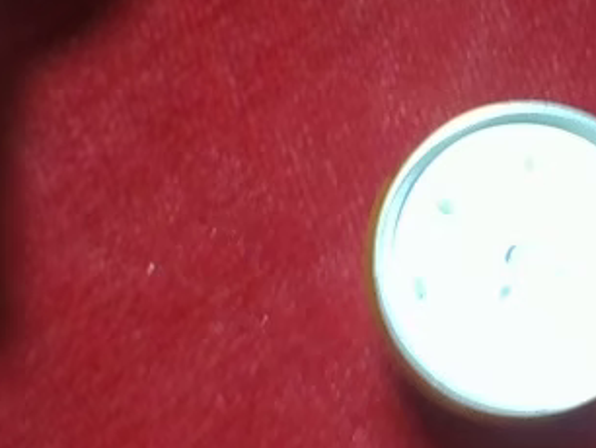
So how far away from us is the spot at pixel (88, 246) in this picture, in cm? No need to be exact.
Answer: 33
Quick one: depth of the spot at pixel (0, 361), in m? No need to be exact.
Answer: 0.33
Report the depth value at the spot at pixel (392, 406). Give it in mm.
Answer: 315
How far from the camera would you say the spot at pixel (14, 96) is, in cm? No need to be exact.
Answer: 33
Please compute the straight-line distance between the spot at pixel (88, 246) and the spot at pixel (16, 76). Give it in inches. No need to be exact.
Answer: 2
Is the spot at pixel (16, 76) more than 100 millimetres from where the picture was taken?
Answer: Yep.
